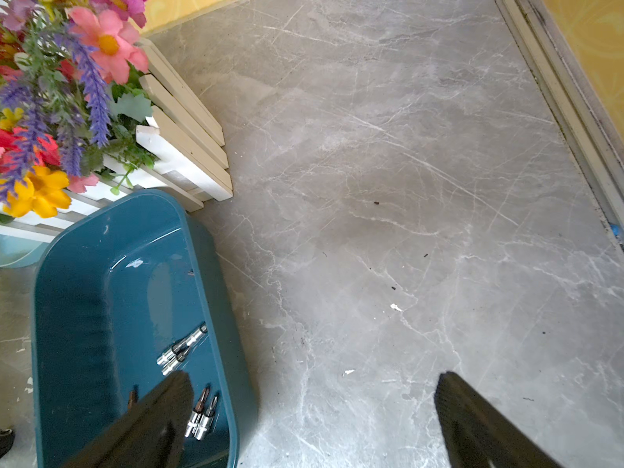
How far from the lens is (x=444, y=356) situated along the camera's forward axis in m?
0.225

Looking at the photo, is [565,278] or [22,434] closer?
[565,278]

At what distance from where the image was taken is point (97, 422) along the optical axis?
0.246 metres

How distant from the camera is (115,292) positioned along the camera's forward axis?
0.974ft

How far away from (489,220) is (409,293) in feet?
0.312

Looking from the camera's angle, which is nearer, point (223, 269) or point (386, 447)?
point (386, 447)

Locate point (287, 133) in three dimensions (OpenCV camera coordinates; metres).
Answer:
(-0.028, -0.110, 0.307)

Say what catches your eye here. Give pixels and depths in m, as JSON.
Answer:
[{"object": "box", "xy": [96, 308], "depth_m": 0.285}]

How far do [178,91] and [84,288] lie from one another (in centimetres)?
21.9

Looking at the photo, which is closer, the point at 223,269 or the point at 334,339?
the point at 334,339

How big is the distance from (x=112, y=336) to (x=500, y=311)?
0.385 metres

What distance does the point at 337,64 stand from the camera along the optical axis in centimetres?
31.6

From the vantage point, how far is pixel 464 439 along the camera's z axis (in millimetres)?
78

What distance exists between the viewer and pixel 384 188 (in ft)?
0.885

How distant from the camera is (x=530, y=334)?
21.7cm

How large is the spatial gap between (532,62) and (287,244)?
30.3cm

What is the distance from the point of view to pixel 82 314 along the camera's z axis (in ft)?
0.890

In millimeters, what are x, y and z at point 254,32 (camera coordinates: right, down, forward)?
(-78, -254, 355)
